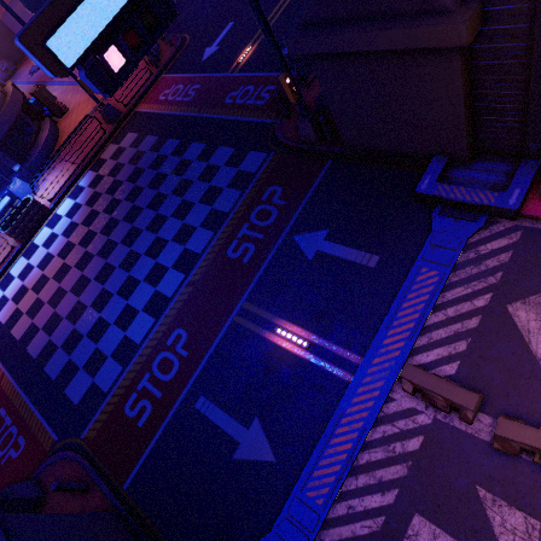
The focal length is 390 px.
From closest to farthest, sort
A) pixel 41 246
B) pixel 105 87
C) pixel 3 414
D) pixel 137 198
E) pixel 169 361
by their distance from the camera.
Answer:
pixel 105 87
pixel 169 361
pixel 3 414
pixel 137 198
pixel 41 246

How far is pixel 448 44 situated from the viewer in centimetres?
754

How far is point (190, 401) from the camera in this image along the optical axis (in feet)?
35.4

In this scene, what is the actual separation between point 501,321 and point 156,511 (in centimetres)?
945

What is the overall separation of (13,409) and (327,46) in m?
15.6

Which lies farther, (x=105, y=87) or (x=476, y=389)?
(x=105, y=87)

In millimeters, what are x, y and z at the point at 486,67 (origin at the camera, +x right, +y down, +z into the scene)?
(4542, -4247, 8174)

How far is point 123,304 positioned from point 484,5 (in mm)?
13143

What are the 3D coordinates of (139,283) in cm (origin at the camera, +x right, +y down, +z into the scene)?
(-479, 51, 1445)

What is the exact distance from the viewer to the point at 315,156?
44.0ft

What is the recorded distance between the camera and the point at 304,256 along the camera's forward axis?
11.5m

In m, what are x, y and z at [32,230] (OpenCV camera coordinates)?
(-11.99, -1.97, 20.24)

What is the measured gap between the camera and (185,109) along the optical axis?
63.7ft

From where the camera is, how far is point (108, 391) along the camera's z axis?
12447 millimetres

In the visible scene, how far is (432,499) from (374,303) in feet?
14.5

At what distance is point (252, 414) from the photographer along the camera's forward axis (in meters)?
9.68

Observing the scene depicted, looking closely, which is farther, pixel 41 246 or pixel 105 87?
pixel 41 246

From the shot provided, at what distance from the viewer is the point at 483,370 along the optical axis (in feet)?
25.4

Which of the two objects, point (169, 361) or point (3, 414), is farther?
point (3, 414)

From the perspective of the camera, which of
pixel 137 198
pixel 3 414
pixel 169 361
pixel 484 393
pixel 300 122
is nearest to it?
pixel 484 393

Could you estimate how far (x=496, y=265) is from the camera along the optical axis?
8713 mm

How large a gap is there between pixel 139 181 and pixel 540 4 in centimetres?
1553

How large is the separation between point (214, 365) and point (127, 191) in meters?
10.7
